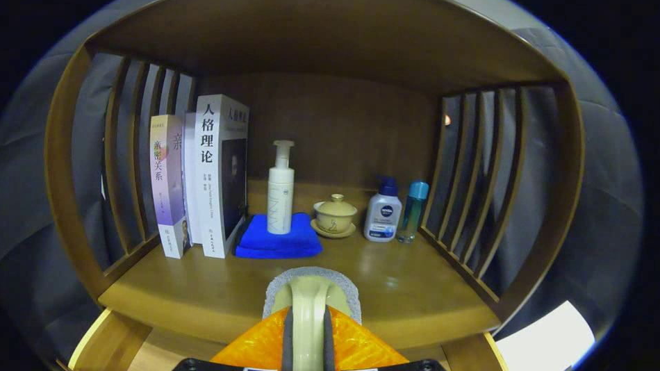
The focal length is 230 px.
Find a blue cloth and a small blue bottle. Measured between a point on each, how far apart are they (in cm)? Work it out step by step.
Blue cloth: pixel (295, 245), depth ~ 34.6 cm
Small blue bottle: pixel (418, 190), depth ~ 37.3 cm
Gap in the image plane ~ 23.8 cm
Depth gap = 37.3 - 34.6 = 2.7 cm
Total distance = sqrt(gap in the image plane**2 + depth gap**2) = sqrt(23.8**2 + 2.7**2) = 24.0 cm
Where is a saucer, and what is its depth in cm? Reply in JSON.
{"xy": [328, 235], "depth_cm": 40.6}
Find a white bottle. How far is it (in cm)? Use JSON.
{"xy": [384, 205], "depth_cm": 38.7}
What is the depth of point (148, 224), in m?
0.301
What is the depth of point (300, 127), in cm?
41.9
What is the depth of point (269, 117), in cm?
40.7
